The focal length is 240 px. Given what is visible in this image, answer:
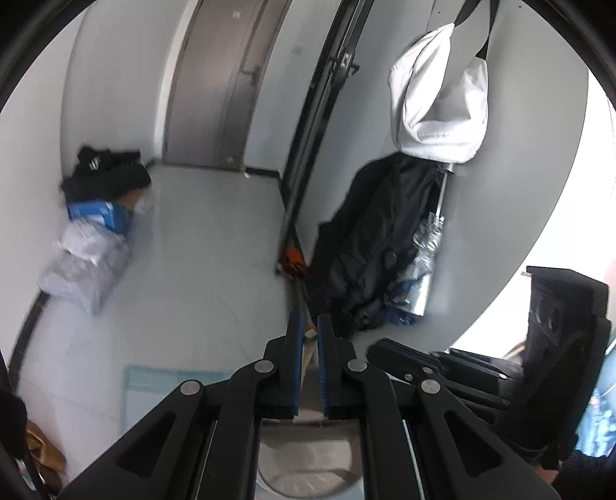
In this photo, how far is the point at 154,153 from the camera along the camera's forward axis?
1.75 m

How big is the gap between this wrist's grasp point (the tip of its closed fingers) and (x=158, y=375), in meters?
0.28

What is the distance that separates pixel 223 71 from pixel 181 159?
0.94m

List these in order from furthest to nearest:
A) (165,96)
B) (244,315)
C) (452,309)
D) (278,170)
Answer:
(278,170) > (165,96) > (244,315) > (452,309)

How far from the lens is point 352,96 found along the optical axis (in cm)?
75.9

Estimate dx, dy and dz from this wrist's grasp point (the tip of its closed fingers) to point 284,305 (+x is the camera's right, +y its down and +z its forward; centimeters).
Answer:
(-9.4, 14.7, 86.4)

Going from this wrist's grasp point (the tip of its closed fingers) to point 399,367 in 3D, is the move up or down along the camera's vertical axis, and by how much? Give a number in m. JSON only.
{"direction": "down", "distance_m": 0.035}

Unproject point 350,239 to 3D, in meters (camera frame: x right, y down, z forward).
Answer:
(0.079, -0.042, 0.429)

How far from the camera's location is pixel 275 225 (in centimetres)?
151.2

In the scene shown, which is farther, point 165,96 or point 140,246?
point 165,96

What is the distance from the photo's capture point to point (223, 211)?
4.867ft

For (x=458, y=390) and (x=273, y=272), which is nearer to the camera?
(x=458, y=390)

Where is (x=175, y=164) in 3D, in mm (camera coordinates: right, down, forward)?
(-1293, -972, 1940)

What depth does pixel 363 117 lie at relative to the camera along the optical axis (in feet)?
2.31

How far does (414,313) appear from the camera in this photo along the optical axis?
1.328ft

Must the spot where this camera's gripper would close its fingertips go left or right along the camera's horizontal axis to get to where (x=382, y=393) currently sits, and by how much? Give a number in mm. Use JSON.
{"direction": "right", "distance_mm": 22}

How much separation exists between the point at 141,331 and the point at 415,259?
0.87 metres

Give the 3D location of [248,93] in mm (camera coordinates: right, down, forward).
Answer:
(-516, -1507, 1672)

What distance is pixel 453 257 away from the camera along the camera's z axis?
1.249 feet

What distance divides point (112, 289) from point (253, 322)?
62.6cm

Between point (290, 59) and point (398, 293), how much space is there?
7.113ft

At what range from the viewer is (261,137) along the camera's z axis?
1.97 m

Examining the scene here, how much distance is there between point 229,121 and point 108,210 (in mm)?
1491

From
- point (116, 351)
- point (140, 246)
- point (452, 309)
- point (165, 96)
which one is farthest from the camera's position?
point (165, 96)

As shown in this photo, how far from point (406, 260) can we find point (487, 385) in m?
0.32

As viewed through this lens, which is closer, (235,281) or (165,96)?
(235,281)

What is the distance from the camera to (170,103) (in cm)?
153.2
